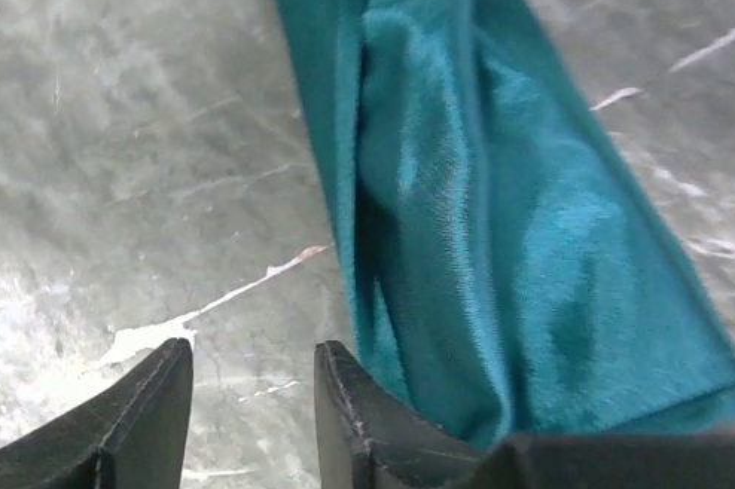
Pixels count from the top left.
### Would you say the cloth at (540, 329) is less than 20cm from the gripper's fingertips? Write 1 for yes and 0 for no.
1

